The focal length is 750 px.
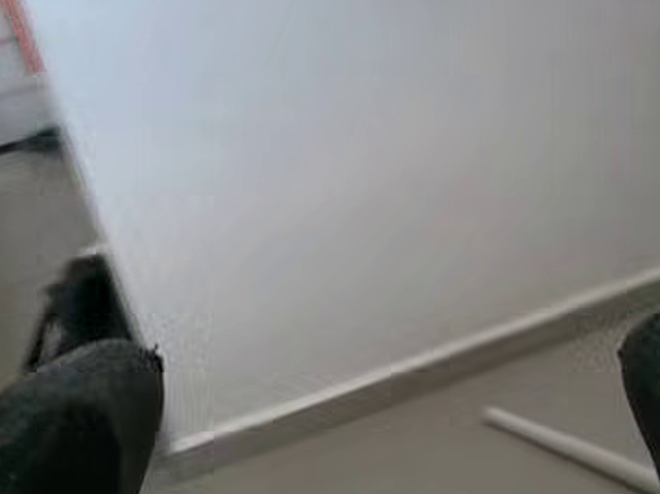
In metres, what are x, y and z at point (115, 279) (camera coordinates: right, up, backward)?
(-0.301, -0.047, -1.057)

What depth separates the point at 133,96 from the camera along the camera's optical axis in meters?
0.974

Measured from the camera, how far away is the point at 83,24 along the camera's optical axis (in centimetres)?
93.2

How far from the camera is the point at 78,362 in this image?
0.292 feet

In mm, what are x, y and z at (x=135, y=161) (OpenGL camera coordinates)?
(-257, 112, -1002)

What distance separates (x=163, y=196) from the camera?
40.42 inches

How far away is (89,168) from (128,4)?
214 millimetres

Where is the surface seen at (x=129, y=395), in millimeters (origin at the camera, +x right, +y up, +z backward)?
(-24, -18, -89)

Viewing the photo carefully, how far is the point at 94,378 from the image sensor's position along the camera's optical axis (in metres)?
0.084

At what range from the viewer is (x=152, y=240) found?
1044mm

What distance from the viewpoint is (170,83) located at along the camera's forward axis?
980mm

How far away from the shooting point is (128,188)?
39.83 inches

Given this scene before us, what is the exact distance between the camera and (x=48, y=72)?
0.942 metres
